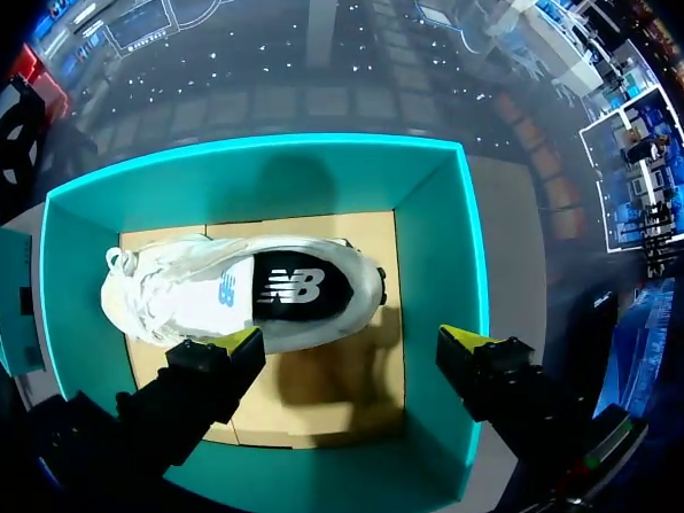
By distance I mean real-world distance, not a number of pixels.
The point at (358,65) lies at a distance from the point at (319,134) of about 28.3cm.
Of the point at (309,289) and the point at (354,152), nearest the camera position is the point at (354,152).
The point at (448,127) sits 30.1cm from the camera.
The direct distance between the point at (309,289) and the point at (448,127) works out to 30.2cm.
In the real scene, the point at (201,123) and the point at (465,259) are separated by 34.4cm, point to point.
